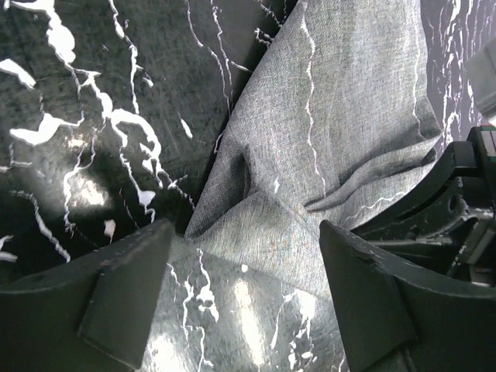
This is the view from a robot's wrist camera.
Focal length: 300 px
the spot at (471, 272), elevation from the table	10.4cm.
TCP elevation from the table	2.9cm.
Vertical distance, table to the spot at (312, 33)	1.6cm.
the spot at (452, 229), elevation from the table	9.6cm.
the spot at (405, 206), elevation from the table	6.4cm.
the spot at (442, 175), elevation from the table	8.3cm.
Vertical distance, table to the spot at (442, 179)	8.4cm.
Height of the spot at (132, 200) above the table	0.0cm.
